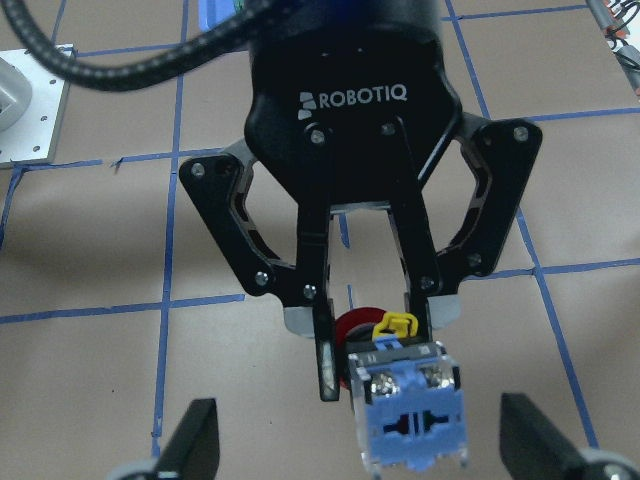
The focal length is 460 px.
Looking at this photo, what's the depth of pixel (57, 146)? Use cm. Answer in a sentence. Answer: Pixel (57, 146) sits 72.6 cm from the camera.
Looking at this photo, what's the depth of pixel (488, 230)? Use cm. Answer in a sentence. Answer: Pixel (488, 230) sits 17.5 cm from the camera.
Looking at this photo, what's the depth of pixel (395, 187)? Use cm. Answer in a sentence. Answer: Pixel (395, 187) sits 17.4 cm from the camera.
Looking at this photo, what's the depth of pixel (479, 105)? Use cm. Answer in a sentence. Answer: Pixel (479, 105) sits 72.6 cm from the camera.
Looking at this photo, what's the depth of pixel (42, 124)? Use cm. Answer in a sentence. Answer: Pixel (42, 124) sits 73.5 cm from the camera.
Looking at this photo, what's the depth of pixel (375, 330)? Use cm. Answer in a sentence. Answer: Pixel (375, 330) sits 17.2 cm from the camera.
